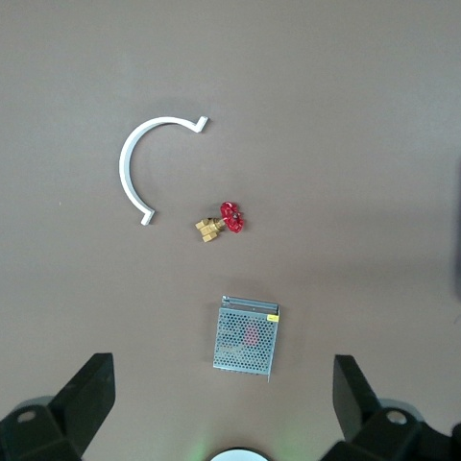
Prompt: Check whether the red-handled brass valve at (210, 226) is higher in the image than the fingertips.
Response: Yes.

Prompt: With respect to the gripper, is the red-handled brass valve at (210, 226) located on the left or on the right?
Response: It's left for the red-handled brass valve at (210, 226).

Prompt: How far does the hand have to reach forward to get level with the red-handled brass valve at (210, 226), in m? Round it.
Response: 0.44 m ahead.

